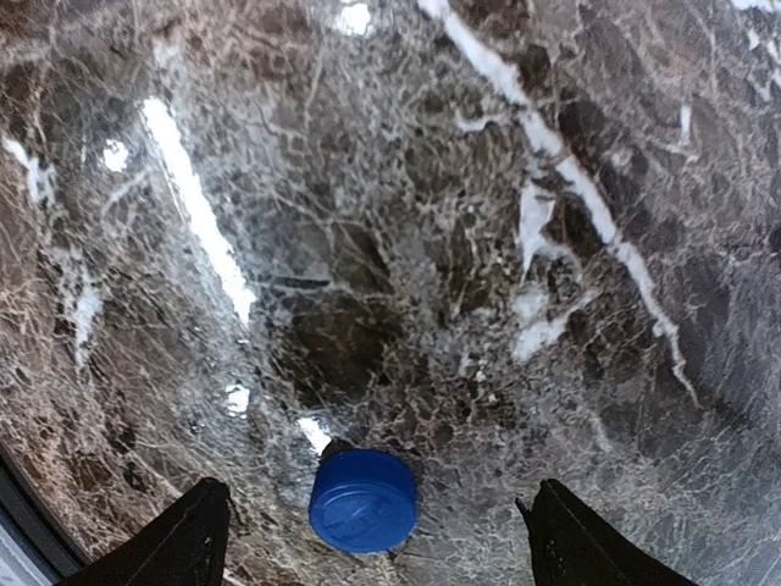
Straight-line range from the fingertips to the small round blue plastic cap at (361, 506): 0.8 centimeters.
